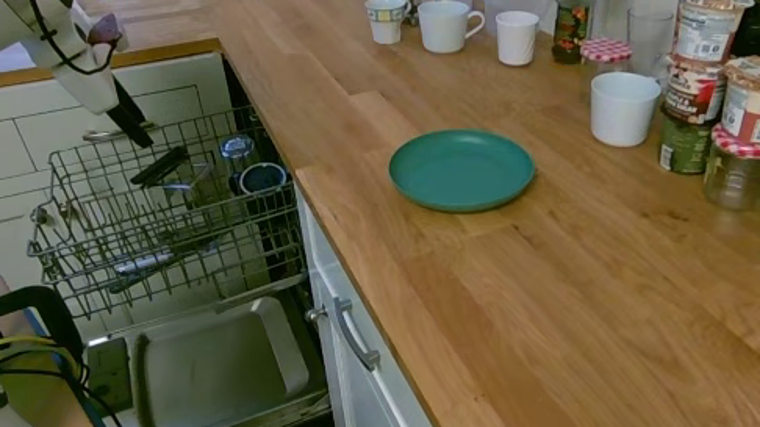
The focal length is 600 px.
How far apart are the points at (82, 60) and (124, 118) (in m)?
0.117
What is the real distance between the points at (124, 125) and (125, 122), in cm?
0.6
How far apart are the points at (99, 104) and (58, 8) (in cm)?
14.0
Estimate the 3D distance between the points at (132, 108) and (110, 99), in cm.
15.9
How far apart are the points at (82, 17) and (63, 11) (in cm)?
10.5
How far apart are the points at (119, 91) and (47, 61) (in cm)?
17.7
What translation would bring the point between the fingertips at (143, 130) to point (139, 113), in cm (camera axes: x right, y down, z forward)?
-1.5, -3.0, 2.0
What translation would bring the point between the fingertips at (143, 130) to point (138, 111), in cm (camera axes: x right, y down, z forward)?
-1.7, -3.2, 1.7
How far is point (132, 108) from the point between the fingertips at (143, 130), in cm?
4.4
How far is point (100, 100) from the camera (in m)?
0.816
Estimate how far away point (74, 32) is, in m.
0.790
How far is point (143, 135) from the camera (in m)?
0.922
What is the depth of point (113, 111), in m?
0.873
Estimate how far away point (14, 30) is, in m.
0.702
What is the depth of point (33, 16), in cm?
70.7
